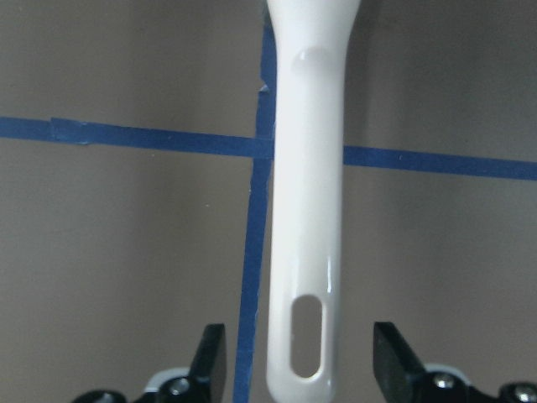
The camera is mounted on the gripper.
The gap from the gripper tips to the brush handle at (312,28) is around 119 millimetres.
